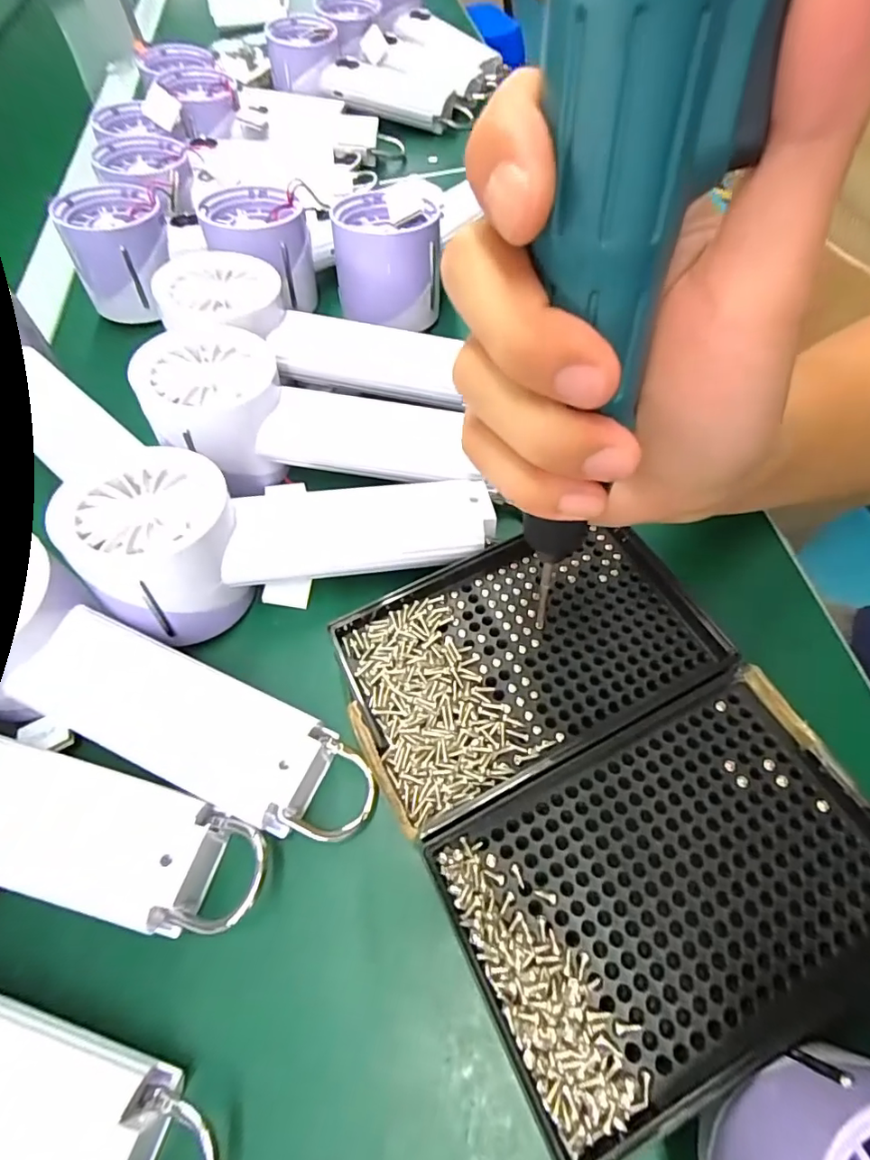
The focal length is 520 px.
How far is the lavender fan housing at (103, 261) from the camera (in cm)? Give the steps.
Edges: (118, 183), (118, 324)
Actual size ~ 9.5 cm
Size in pixels = 324 - 183 = 141 px
Distance from the camera = focal length * actual size / size in pixels = 520 * 9.5 / 141 = 35.0 cm
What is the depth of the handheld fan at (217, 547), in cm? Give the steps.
Edges: (101, 604), (480, 483)
Actual size ~ 18.0 cm
Size in pixels = sqrt((480 - 101)**2 + (604 - 483)**2) = 398 px
Distance from the camera = focal length * actual size / size in pixels = 520 * 18.0 / 398 = 23.5 cm
